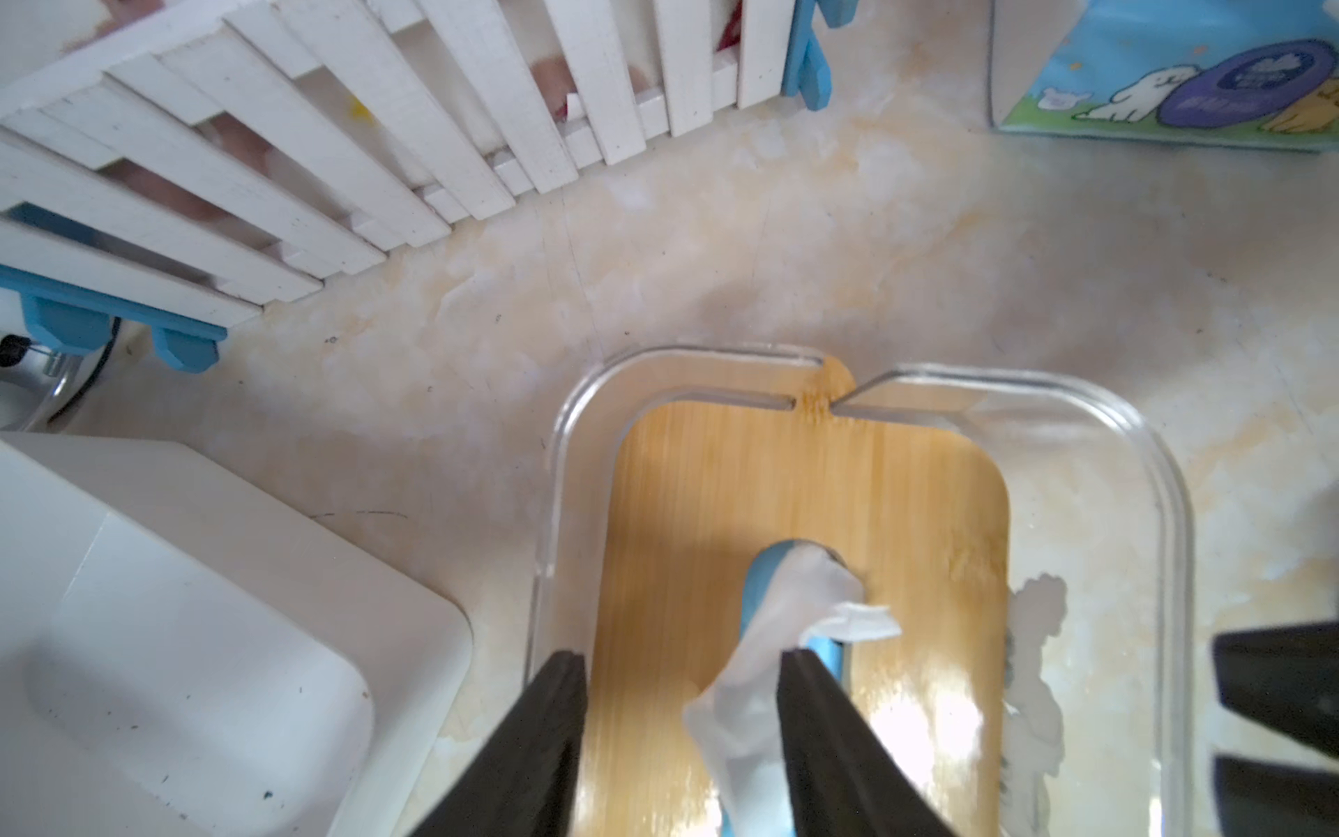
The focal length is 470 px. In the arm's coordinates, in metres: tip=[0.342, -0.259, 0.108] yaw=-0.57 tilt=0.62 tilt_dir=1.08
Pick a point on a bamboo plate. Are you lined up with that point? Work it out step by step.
Bamboo plate: pixel (834, 478)
Spot straight below the gripper: (690, 585)
Offset right in the picture ≈ 0.040 m
Offset up in the picture ≈ 0.039 m
Picture right, in the arm's axes = (cos(yaw), sin(yaw)) = (cos(-0.57), sin(-0.57)) = (0.842, -0.540)
Picture up, in the arm's axes = (-sin(yaw), cos(yaw)) = (0.540, 0.842)
Move = offset right × picture right + offset up × picture up = 0.040 × (0.842, -0.540) + 0.039 × (0.540, 0.842) = (0.055, 0.011) m
Target = tip + move = (0.342, -0.259) + (0.055, 0.011) = (0.397, -0.248) m
Distance to move = √(0.055² + 0.011²) = 0.056 m
Lined up (within 0.02 m)? 0.056 ≥ 0.02, so no
